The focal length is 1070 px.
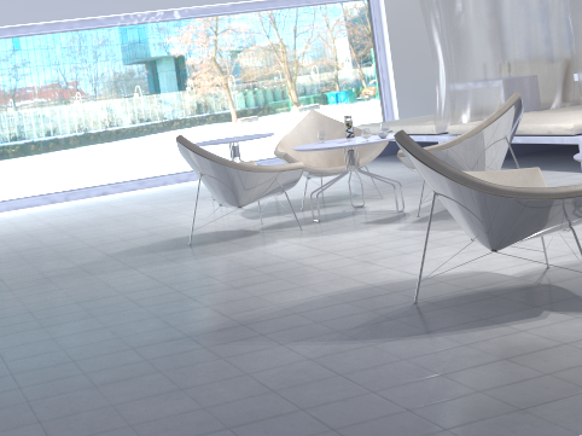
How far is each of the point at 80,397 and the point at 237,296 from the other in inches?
61.6

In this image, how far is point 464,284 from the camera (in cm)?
498

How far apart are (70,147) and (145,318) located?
28.7ft

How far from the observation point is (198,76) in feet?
46.2

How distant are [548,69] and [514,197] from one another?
681 centimetres

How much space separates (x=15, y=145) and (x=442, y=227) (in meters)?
7.98

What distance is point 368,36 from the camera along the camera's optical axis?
15.0 metres

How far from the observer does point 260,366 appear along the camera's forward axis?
4035mm

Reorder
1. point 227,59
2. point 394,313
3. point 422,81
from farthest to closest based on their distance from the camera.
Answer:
point 227,59 → point 422,81 → point 394,313

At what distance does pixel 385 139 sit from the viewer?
24.4ft

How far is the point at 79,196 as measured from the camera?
1200 centimetres

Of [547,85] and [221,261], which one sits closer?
[221,261]

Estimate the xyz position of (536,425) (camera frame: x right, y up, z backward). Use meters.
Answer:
(0.68, -0.57, -3.05)

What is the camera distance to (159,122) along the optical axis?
1395 cm

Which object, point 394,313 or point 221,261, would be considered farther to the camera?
point 221,261

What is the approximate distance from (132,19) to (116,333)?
25.4 feet

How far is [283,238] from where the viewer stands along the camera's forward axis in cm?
711

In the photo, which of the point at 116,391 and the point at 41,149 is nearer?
the point at 116,391

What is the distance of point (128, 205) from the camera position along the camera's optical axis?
34.7 feet

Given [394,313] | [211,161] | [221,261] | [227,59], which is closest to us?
[394,313]

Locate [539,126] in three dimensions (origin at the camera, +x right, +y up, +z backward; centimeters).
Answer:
(203, 75, -877)

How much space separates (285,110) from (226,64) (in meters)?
1.05

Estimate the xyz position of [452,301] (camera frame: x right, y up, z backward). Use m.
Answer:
(0.69, -0.36, -4.68)
